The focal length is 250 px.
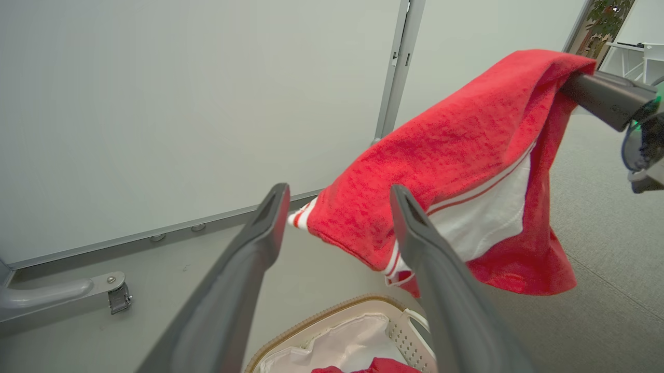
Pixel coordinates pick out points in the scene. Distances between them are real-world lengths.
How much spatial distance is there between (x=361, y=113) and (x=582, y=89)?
24.92 inches

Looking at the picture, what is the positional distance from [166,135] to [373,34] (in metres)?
0.548

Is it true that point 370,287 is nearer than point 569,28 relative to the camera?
Yes

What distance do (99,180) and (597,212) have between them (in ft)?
3.037

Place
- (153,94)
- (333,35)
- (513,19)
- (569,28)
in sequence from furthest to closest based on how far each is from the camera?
(569,28), (513,19), (333,35), (153,94)

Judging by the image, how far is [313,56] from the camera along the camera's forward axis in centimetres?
59.4

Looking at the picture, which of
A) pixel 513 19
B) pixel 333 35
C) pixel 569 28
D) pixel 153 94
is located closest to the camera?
pixel 153 94

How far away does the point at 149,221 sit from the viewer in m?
0.635

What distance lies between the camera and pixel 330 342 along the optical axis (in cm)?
44.1

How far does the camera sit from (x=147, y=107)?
495 mm

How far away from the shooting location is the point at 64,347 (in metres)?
0.421

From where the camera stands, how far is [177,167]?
1.946 feet

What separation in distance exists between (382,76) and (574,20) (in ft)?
3.258

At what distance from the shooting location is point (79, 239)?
1.875ft

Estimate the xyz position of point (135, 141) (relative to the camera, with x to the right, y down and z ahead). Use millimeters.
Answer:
(-413, -119, 519)

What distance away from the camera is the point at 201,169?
0.624 meters

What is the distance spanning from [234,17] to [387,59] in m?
0.402

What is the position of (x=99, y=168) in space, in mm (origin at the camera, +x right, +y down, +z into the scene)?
(-488, -63, 513)

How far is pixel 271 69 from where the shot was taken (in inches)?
22.32

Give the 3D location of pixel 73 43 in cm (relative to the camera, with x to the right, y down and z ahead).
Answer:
(-42.7, -25.7, 38.8)

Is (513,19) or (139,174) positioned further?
(513,19)

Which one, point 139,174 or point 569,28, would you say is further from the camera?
point 569,28

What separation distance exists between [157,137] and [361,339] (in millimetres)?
582
